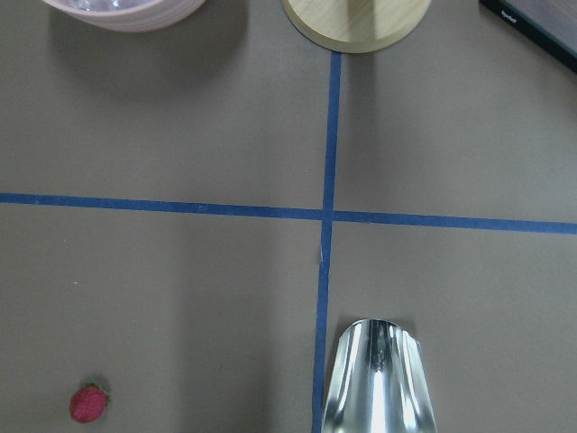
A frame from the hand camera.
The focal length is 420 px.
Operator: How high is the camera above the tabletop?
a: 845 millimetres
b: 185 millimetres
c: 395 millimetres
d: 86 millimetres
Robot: c: 395 millimetres
